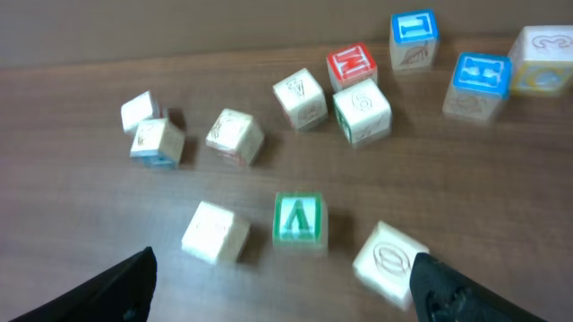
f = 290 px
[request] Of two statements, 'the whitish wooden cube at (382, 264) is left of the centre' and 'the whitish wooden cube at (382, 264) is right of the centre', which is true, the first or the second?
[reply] the second
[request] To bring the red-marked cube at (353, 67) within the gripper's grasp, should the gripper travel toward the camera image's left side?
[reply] no
